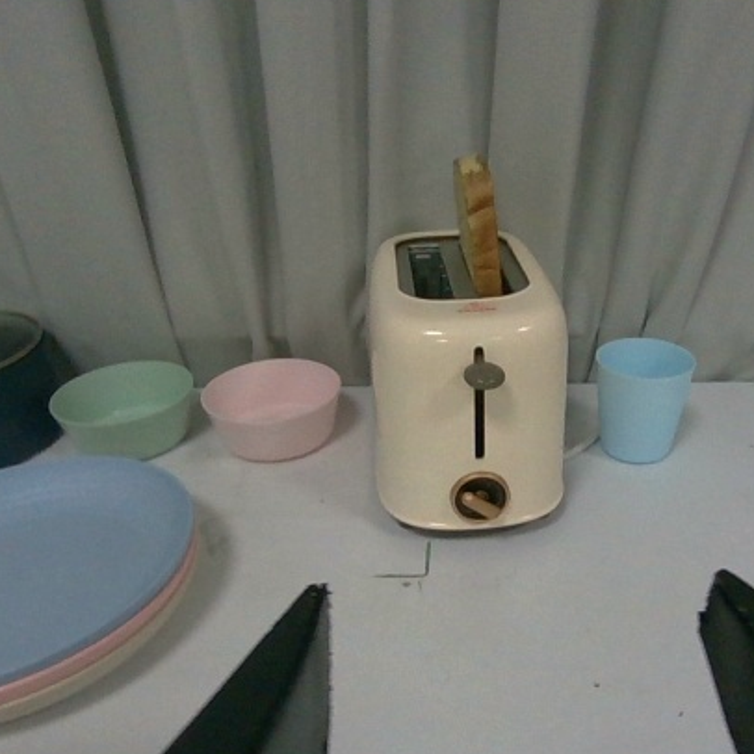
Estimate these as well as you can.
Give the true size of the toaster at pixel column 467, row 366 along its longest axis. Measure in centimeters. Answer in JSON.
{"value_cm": 18.0}
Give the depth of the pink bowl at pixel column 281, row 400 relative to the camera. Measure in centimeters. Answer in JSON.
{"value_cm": 68.0}
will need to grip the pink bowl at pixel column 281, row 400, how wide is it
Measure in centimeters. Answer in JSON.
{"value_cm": 11.2}
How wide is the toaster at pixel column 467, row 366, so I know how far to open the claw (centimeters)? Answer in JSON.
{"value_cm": 12.6}
